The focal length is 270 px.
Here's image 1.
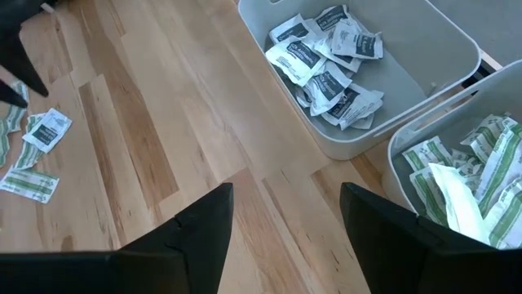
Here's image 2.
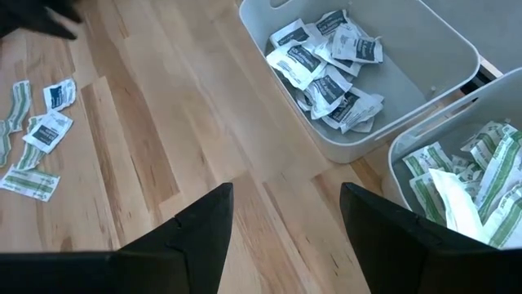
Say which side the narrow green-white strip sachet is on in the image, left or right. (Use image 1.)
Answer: left
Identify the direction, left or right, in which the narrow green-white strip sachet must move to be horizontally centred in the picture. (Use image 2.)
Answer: right
